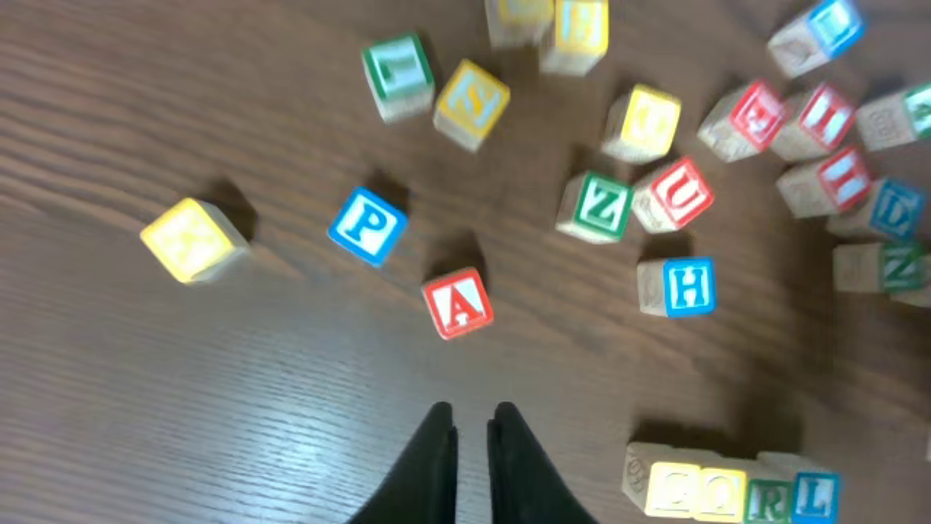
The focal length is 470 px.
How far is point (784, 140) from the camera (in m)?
0.292
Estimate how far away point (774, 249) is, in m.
0.306
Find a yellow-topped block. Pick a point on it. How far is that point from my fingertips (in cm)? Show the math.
Where the fingertips would meet: at (463, 430), depth ≈ 9.5 cm
Yellow-topped block: at (192, 239), depth ≈ 22.6 cm
Ahead = object depth − fingertip depth = 22.6 − 9.5 = 13.1 cm
Right of the fingertips ≈ -13.2 cm
Down from the fingertips ≈ -4.5 cm
Distance = √(ahead² + right² + down²) = √(13.1² + (-13.2)² + (-4.5)²) = 19.1 cm
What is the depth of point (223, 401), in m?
0.256
